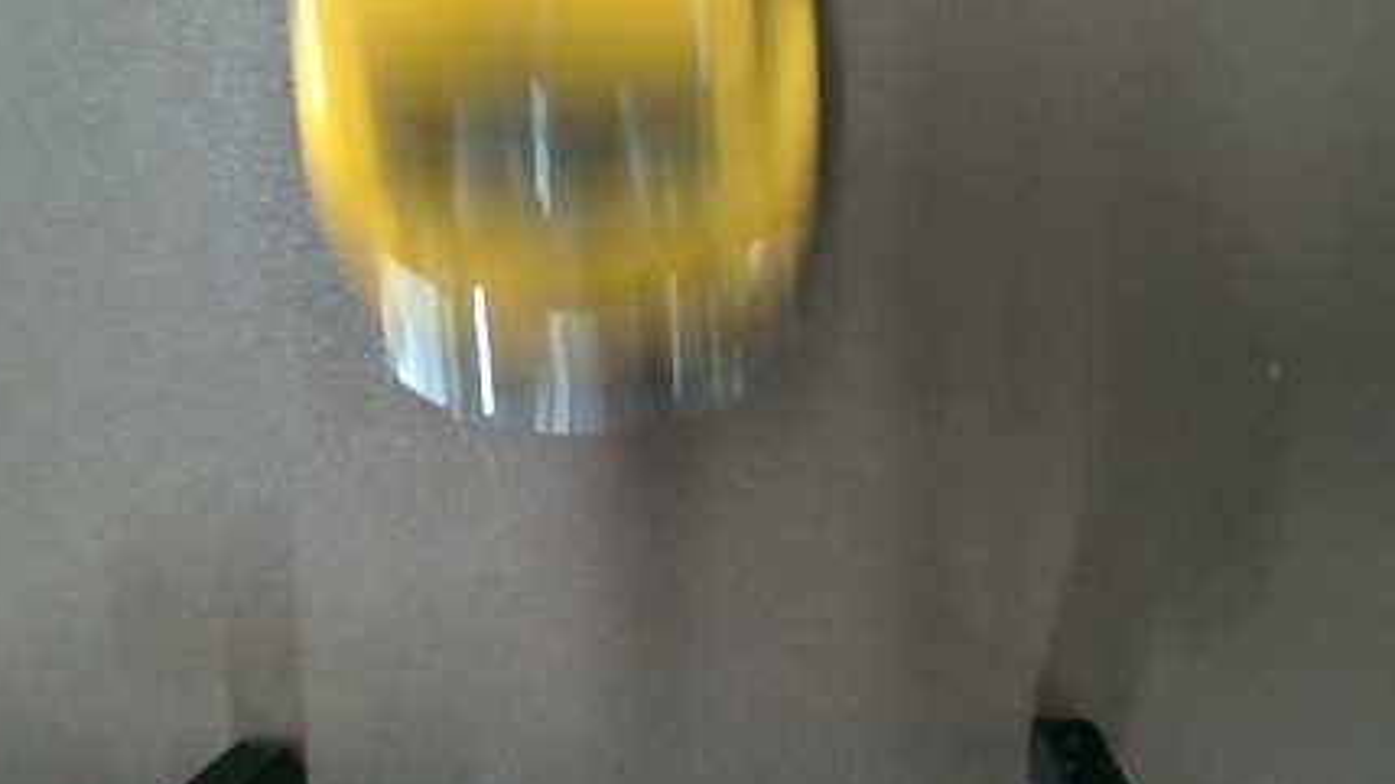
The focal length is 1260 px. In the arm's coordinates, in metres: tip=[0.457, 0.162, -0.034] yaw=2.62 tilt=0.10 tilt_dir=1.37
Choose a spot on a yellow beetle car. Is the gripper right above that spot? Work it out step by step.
Yellow beetle car: at (557, 82)
Where the gripper would land: (659, 744)
Offset right in the picture ≈ -0.005 m
Offset up in the picture ≈ 0.087 m
Picture right, in the arm's axes = (cos(yaw), sin(yaw)) = (cos(2.62), sin(2.62)) = (-0.867, 0.498)
Picture up, in the arm's axes = (-sin(yaw), cos(yaw)) = (-0.498, -0.867)
Move = offset right * picture right + offset up * picture up = -0.005 * (-0.867, 0.498) + 0.087 * (-0.498, -0.867) = (-0.039, -0.078) m
Target = tip + move = (0.457, 0.162) + (-0.039, -0.078) = (0.418, 0.084) m
Length of the move = sqrt((-0.039)^2 + (-0.078)^2) = 0.087 m
Lined up (within 0.02 m)? 0.087 >= 0.02, so no
